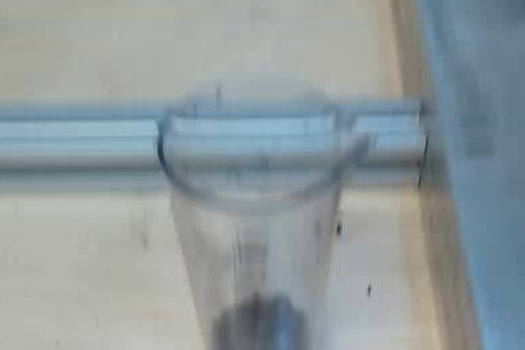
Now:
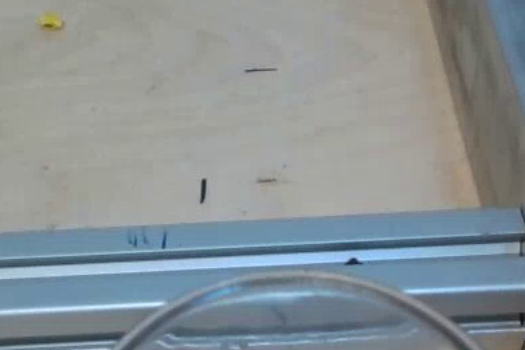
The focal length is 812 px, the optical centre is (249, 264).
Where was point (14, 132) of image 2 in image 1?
[83, 49]
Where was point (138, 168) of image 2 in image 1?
[171, 76]
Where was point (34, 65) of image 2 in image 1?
[96, 5]
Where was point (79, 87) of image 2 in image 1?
[129, 22]
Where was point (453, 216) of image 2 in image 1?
[376, 103]
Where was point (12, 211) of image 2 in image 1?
[84, 100]
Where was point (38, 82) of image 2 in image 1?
[99, 17]
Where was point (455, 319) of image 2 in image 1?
[373, 167]
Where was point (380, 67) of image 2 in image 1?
[346, 17]
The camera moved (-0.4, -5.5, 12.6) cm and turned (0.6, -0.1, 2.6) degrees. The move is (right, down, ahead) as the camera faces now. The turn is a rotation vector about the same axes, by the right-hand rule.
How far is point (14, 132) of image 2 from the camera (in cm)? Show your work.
Match in image 1: (83, 49)
Lens distortion: small
Corrected for the turn = (83, 49) rotated by (-0.6, 0.1, -2.6) degrees = (76, 66)
Parallax in y = 66 − 132 = -66 px
Pixels from centre = 66 − 264 = -198 px
Depth = (focal length × move down − pixels from centre × move ahead) / parallax = (812 × (-5.5) − (-198) × 12.6) / (-66) = (-4466 − (-2494.8)) / (-66) = -1971.2 / (-66) = 29.9 cm
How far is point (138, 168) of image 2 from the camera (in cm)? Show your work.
Match in image 1: (171, 76)
Lens distortion: small
Corrected for the turn = (171, 76) rotated by (-0.6, 0.1, -2.6) degrees = (164, 89)
Parallax in y = 89 − 168 = -79 px
Pixels from centre = 89 − 264 = -175 px
Depth = (focal length × move down − pixels from centre × move ahead) / parallax = (812 × (-5.5) − (-175) × 12.6) / (-79) = (-4466 − (-2205)) / (-79) = -2261 / (-79) = 28.6 cm
